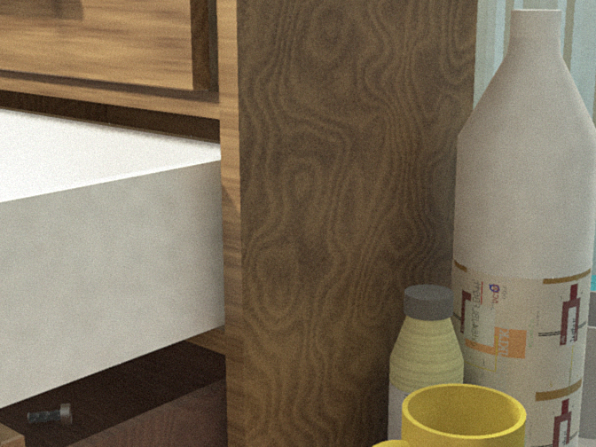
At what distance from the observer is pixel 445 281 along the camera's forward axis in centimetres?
63.9

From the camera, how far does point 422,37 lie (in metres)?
0.570

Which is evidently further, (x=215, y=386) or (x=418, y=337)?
(x=418, y=337)

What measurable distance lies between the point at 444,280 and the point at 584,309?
0.336 feet

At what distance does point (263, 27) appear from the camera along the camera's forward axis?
465mm

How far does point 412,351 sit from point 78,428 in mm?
262

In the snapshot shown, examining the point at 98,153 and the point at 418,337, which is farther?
the point at 98,153

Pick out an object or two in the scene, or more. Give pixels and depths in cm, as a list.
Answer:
- bolt (53, 415): 66.5 cm
- bottle (527, 232): 54.3 cm

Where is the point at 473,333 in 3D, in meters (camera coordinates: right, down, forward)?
(0.110, 0.069, 0.576)

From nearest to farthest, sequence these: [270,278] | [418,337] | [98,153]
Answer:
[270,278], [418,337], [98,153]

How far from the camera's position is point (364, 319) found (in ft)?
1.881

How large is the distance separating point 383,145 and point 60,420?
31.9 centimetres

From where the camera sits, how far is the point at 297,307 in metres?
0.522

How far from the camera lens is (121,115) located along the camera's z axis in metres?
0.888

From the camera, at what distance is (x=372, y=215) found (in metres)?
0.562

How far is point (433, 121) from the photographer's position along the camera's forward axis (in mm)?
594

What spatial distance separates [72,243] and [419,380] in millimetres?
233

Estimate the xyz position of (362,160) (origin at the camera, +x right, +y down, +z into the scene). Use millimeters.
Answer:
(38, -37, 544)
